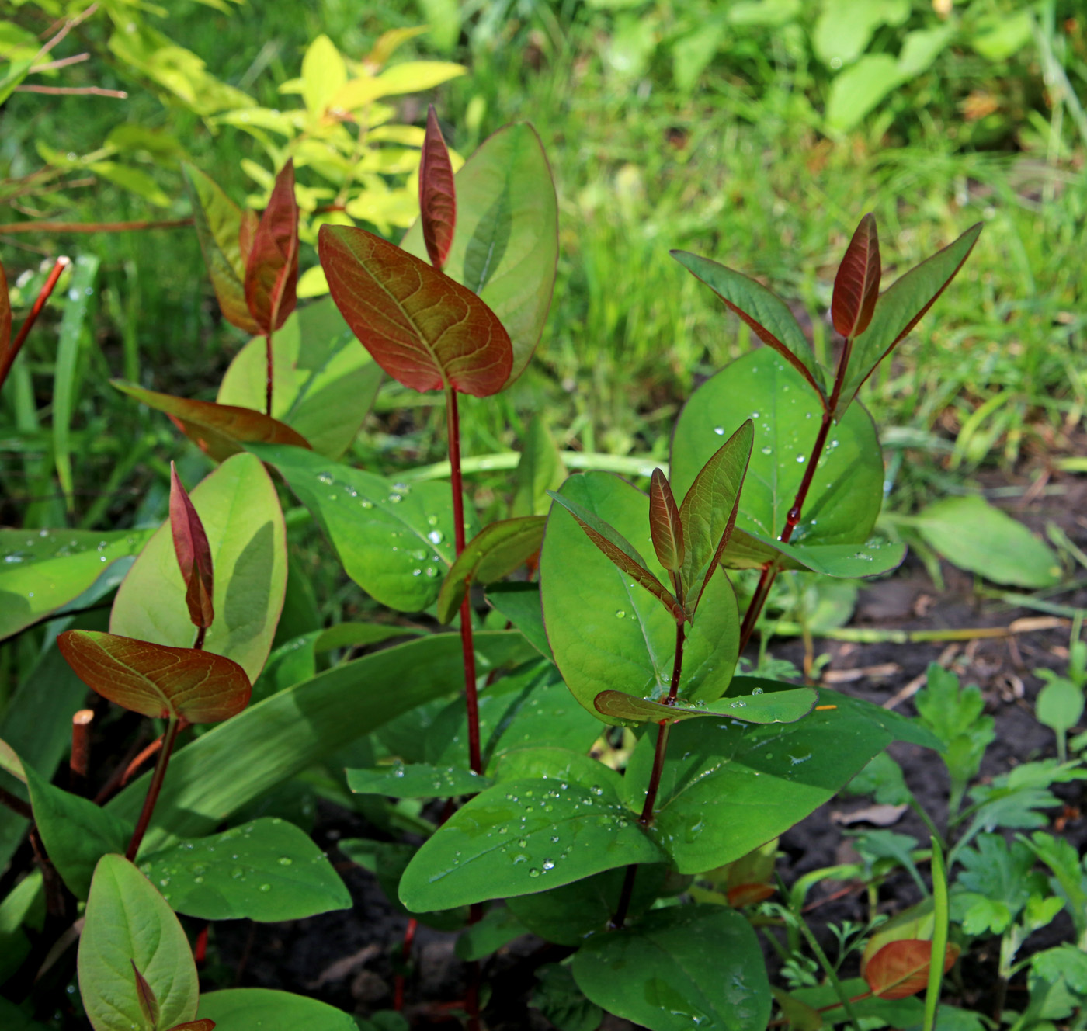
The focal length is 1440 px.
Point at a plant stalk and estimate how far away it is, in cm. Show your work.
Location: (154, 786)
Opposite edges: (130, 860), (176, 716)
Size in pixels = sqrt((176 - 130)^2 + (860 - 716)^2) = 151 px
Actual size: about 3.6 cm
Distance = focal length * actual size / size in pixels = 1440 * 3.6 / 151 = 34.3 cm
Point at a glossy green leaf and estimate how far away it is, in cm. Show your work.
Location: (303, 729)
Opposite edges: (124, 817), (519, 634)
Size in pixels = sqrt((519 - 124)^2 + (817 - 634)^2) = 435 px
Actual size: about 11.5 cm
Distance = focal length * actual size / size in pixels = 1440 * 11.5 / 435 = 38.1 cm
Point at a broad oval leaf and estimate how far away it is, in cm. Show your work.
Location: (505, 234)
Opposite edges: (500, 130), (513, 378)
Size in pixels = sqrt((513 - 500)^2 + (378 - 130)^2) = 248 px
Actual size: about 6.0 cm
Distance = focal length * actual size / size in pixels = 1440 * 6.0 / 248 = 34.8 cm
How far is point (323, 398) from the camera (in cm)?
40.7
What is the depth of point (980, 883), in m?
0.421
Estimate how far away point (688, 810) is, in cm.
33.3
